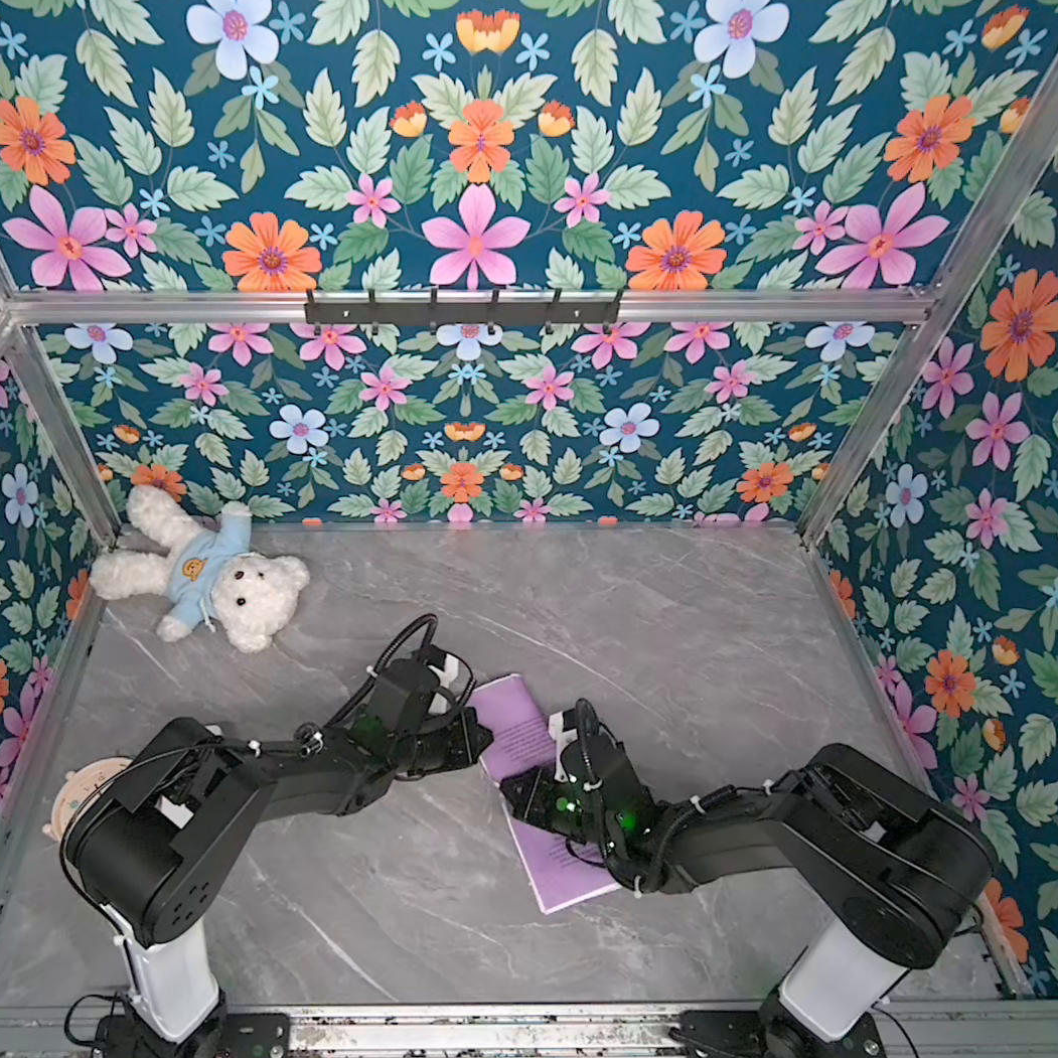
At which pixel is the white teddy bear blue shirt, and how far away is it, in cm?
(208, 572), 105.5 cm
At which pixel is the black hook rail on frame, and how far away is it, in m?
(372, 312), 0.932 m
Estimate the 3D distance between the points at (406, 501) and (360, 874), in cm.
59.9
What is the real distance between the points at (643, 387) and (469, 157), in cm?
40.7
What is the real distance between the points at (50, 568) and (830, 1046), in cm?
111.4
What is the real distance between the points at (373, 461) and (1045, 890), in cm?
100.1
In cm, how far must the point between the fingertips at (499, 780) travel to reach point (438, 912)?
17.7
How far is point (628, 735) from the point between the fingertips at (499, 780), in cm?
18.7
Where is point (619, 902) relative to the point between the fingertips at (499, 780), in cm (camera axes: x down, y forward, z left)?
11.9, -8.6, -13.0
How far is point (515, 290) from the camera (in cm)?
94.7
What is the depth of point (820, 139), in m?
0.813
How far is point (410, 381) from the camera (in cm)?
105.6
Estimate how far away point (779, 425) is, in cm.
111.8
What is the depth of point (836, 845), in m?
0.491
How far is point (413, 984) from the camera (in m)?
0.799
